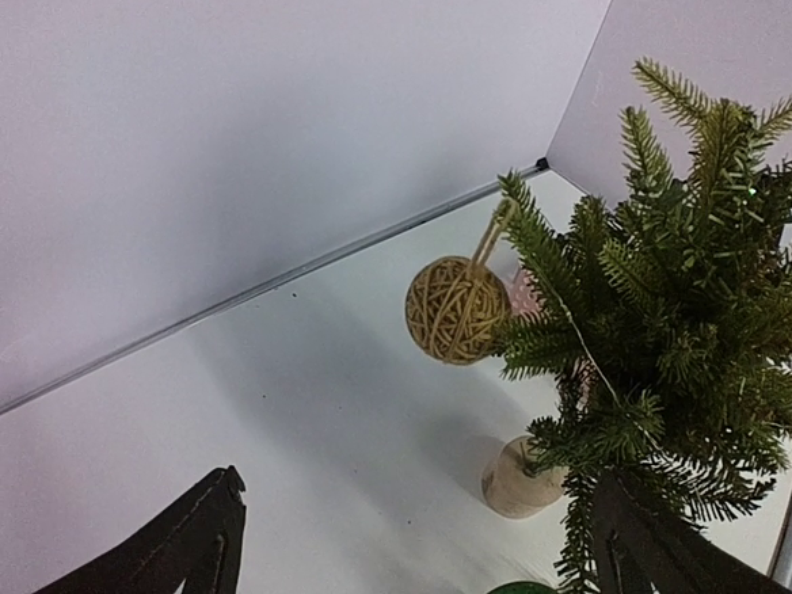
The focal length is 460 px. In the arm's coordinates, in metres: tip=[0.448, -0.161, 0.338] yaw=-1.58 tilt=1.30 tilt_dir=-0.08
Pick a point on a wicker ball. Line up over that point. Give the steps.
Wicker ball: pixel (456, 299)
Where the gripper would land: below the picture
Gap right in the picture ≈ 0.028 m
Gap up in the picture ≈ 0.114 m
Picture right, in the arm's axes = (cos(yaw), sin(yaw)) = (cos(-1.58), sin(-1.58)) = (-0.009, -1.000)
Picture up, in the arm's axes = (-sin(yaw), cos(yaw)) = (1.000, -0.009)
Move = gap right * picture right + gap up * picture up = 0.028 * (-0.009, -1.000) + 0.114 * (1.000, -0.009) = (0.114, -0.029) m
New position = tip + move = (0.448, -0.161) + (0.114, -0.029) = (0.562, -0.190) m
Length of the move = sqrt(0.114^2 + (-0.029)^2) = 0.118 m
Lined up before moving (within 0.02 m)? 0.118 >= 0.02, so no
